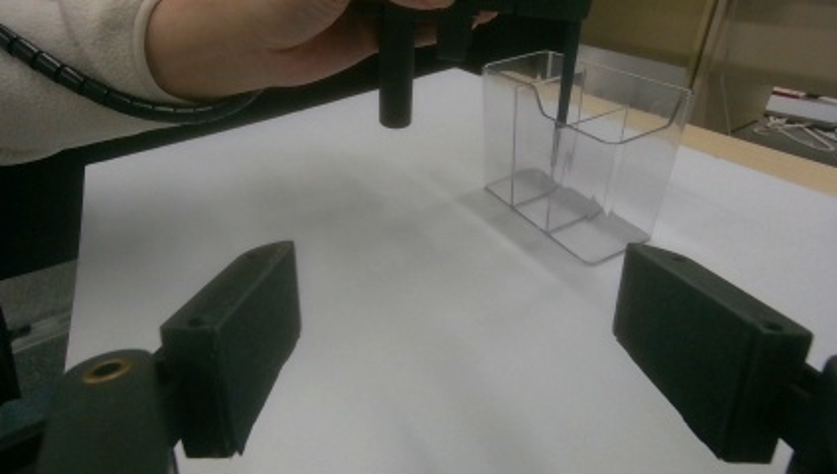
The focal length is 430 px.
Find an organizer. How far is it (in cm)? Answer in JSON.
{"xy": [583, 149], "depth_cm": 24.1}
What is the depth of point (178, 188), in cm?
40.8
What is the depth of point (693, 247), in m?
0.282
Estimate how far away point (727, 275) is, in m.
0.260
